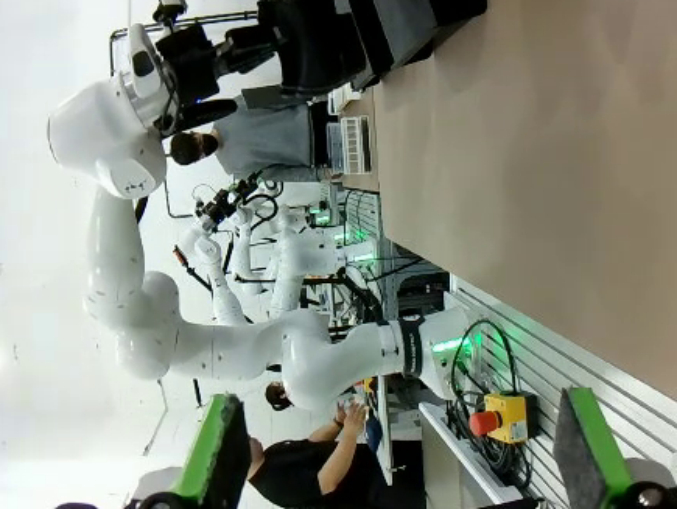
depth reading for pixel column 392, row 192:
1.16m
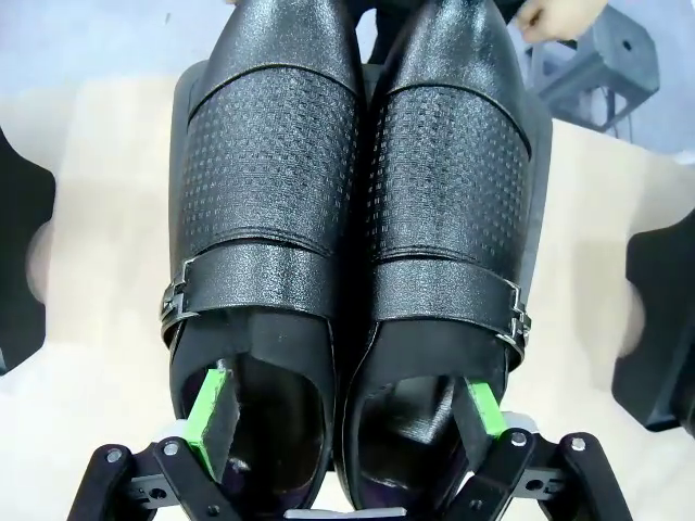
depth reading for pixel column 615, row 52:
0.73m
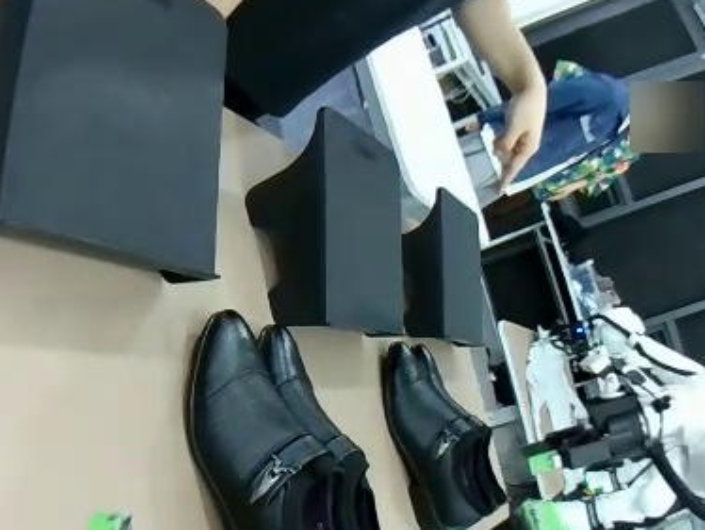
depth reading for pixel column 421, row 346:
1.02m
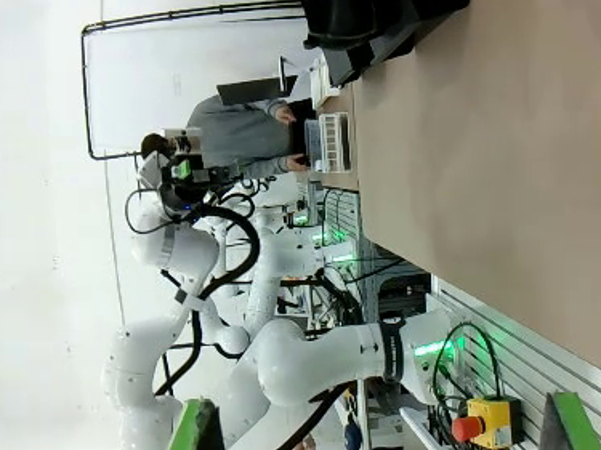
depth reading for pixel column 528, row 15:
0.46m
